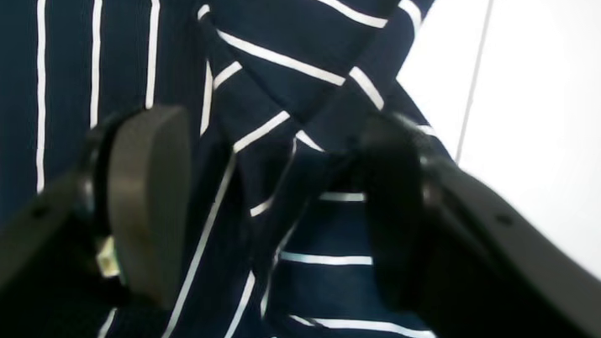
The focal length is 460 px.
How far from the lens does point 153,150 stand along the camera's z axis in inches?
3.51

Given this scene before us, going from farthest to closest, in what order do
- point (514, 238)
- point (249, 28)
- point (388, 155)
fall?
point (249, 28) > point (388, 155) > point (514, 238)

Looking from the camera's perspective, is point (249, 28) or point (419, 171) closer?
point (419, 171)

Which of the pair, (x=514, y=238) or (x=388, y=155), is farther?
(x=388, y=155)

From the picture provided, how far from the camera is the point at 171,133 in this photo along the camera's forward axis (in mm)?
102

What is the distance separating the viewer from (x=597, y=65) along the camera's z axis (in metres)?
0.19

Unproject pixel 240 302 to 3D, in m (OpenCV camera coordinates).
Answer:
(-0.023, 0.051, 0.173)

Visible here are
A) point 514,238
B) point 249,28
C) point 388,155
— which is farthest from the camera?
point 249,28

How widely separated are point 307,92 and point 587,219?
136 mm

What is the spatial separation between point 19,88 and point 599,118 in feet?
0.81

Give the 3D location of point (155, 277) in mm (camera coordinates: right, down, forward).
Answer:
(-29, 22, 91)

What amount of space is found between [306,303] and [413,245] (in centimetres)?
8.0

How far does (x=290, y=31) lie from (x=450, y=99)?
0.08 m

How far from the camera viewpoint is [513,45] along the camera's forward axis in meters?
0.19

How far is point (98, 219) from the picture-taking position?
8.2 cm

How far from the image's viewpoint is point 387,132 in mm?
106

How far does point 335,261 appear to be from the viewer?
0.16 m

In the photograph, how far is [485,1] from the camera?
0.19m

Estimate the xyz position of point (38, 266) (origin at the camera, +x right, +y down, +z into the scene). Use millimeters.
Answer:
(-41, 15, 68)

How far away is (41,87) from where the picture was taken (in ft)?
0.66

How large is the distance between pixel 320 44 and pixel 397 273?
81 millimetres

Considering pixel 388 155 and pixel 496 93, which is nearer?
pixel 388 155

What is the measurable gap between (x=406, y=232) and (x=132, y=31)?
14.8 cm
